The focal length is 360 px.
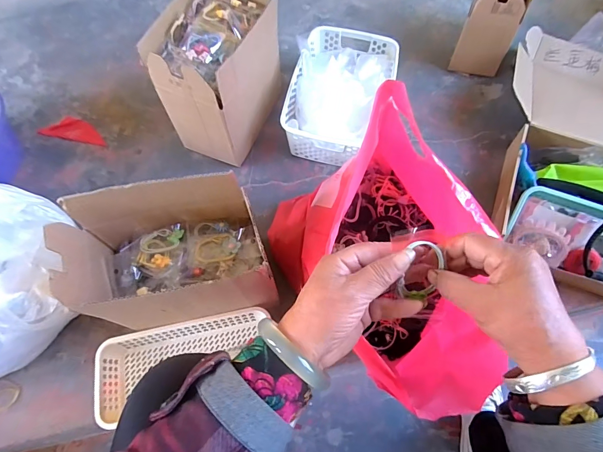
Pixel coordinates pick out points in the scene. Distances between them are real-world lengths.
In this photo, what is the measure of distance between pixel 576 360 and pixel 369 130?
0.965 feet

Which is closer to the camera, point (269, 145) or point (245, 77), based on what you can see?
point (245, 77)

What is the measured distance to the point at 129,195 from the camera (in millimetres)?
487

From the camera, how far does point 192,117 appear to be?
66.4cm

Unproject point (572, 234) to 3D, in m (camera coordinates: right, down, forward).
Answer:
(0.461, 0.015, 0.584)

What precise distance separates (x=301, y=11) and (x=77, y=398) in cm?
98.7

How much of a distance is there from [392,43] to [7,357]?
2.908ft

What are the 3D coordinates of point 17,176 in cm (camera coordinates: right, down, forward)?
(-54.9, -9.4, 74.3)

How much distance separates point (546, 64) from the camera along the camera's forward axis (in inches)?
33.43

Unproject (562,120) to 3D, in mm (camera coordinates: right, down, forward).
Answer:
(589, -236, 790)

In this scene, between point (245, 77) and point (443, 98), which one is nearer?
point (245, 77)

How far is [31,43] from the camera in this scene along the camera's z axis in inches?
36.37

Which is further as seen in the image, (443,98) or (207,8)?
(443,98)

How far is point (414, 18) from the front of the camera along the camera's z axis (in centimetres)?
96.9

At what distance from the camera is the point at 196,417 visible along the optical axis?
25.0 cm

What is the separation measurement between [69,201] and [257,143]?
0.40 meters

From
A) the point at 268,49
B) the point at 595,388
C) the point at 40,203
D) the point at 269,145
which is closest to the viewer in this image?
the point at 595,388

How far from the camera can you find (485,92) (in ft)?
2.79

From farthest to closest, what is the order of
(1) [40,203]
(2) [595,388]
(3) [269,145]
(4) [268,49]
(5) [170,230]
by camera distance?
(3) [269,145]
(4) [268,49]
(1) [40,203]
(5) [170,230]
(2) [595,388]

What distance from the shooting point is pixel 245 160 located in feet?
2.48

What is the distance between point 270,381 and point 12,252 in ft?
1.77

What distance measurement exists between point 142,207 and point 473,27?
750mm

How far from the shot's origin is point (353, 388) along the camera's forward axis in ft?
2.37
